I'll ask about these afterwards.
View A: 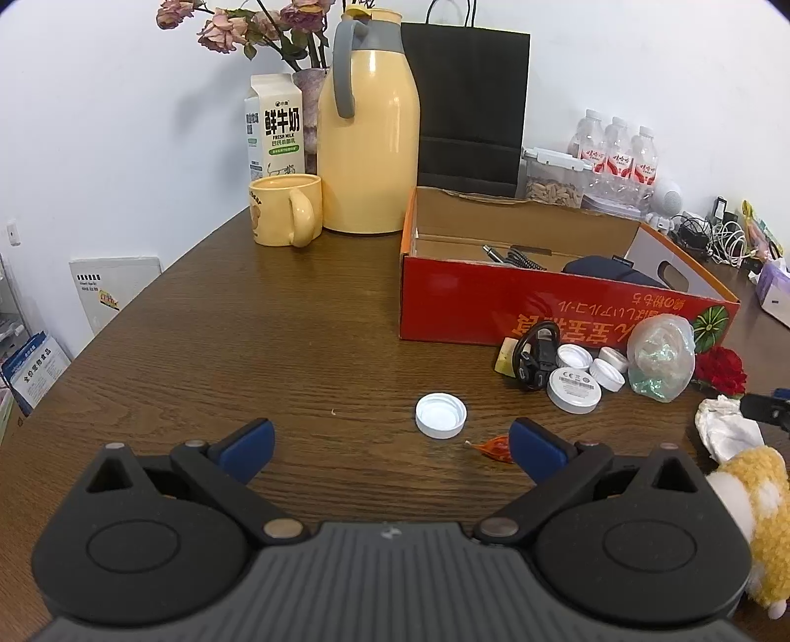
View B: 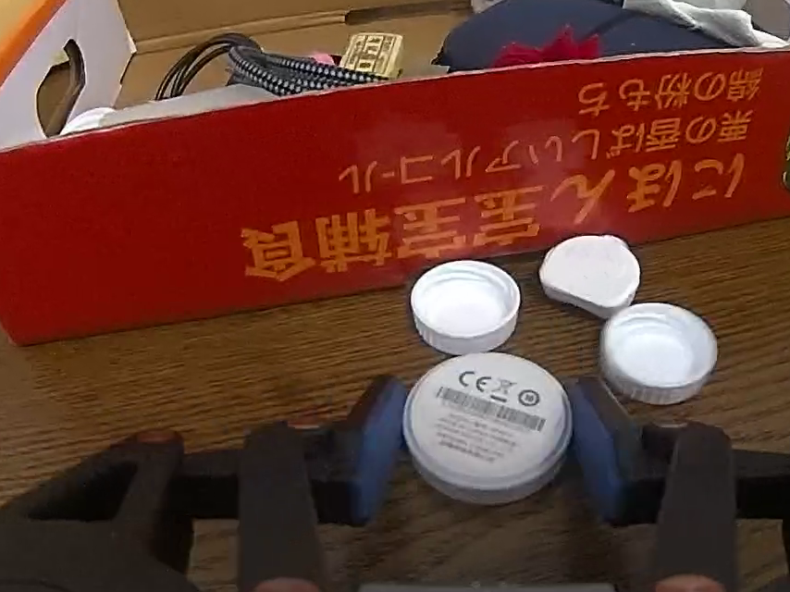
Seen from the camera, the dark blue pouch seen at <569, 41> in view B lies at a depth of 0.22 metres.
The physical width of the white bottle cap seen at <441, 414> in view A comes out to 0.03 metres.
